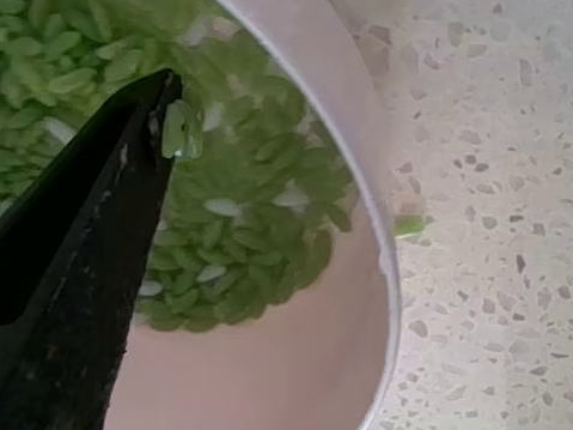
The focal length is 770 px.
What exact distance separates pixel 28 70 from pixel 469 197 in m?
0.099

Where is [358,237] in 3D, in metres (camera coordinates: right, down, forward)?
(0.017, 0.005, 0.173)

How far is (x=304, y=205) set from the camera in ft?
0.574

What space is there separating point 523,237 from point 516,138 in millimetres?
25

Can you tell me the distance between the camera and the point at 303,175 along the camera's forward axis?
171 millimetres

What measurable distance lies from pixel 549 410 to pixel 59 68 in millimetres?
144

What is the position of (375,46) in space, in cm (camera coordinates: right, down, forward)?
(1.9, -3.6, 16.4)

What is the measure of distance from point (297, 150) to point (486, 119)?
42 millimetres

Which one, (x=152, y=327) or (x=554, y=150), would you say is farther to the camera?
(x=152, y=327)

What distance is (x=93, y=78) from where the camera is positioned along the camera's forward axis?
16.8cm

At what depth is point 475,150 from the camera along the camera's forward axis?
16.9cm

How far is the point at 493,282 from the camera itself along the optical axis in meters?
0.184

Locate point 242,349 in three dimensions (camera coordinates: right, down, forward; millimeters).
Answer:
(-9, 31, 187)

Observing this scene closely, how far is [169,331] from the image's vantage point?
7.76 inches

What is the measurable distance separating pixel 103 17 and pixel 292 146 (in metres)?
0.047

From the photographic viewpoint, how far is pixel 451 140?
0.169 metres

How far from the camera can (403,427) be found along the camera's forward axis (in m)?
0.218

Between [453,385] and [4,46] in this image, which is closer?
[4,46]

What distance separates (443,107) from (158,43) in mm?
62

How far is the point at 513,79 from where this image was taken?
158mm
